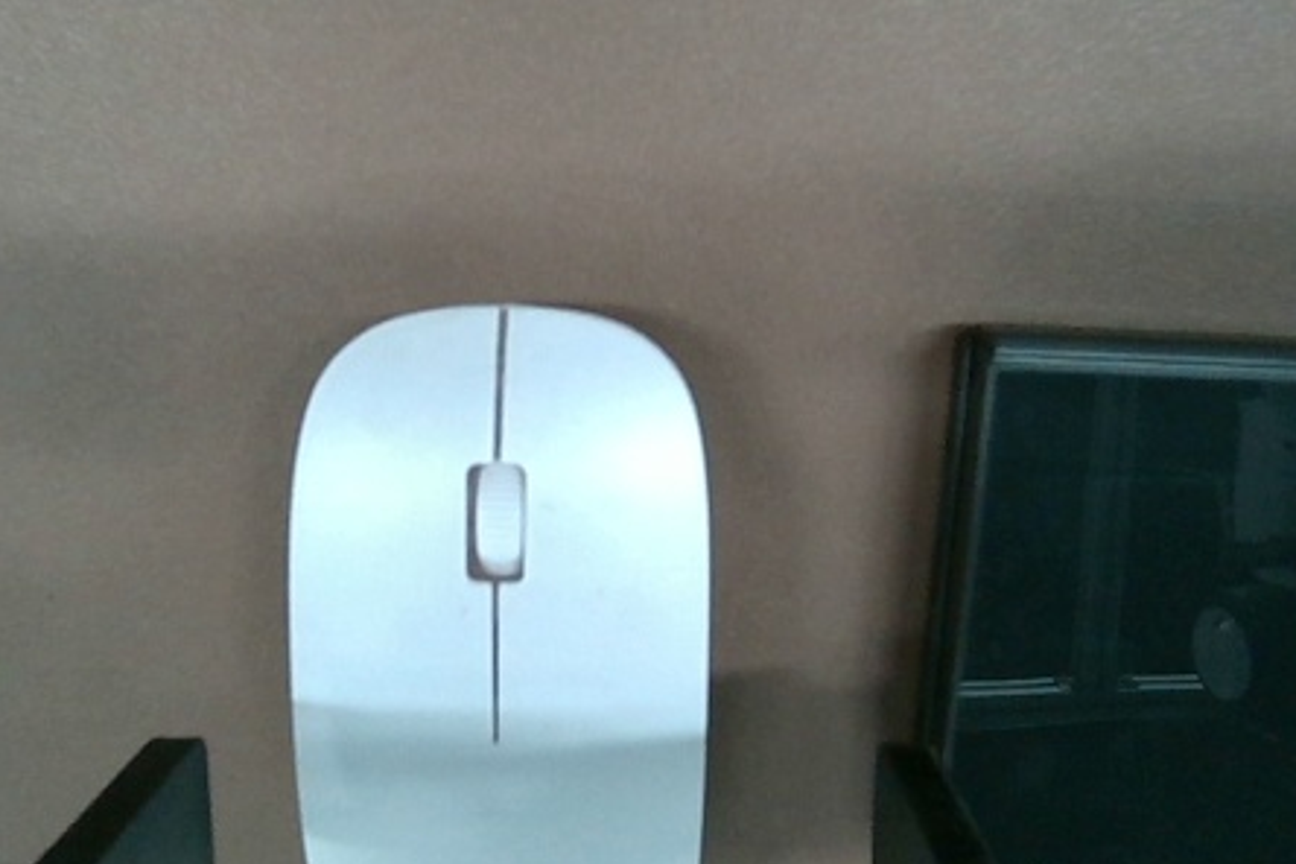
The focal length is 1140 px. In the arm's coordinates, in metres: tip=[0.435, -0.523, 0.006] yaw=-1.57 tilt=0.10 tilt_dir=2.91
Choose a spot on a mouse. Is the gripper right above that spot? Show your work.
Mouse: at (497, 526)
Spot straight below the gripper: (542, 808)
Error right in the image ≈ -0.003 m
Error up in the image ≈ 0.046 m
Image right, in the arm's axes = (cos(yaw), sin(yaw)) = (cos(-1.57), sin(-1.57)) = (0.001, -1.000)
Image up, in the arm's axes = (-sin(yaw), cos(yaw)) = (1.000, 0.001)
Move = error right · image right + error up · image up = -0.003 · (0.001, -1.000) + 0.046 · (1.000, 0.001) = (0.046, 0.003) m
New position = tip + move = (0.435, -0.523) + (0.046, 0.003) = (0.481, -0.520) m
Distance to move = √(0.046² + 0.003²) = 0.046 m
Lined up (within 0.02 m)? 0.046 ≥ 0.02, so no
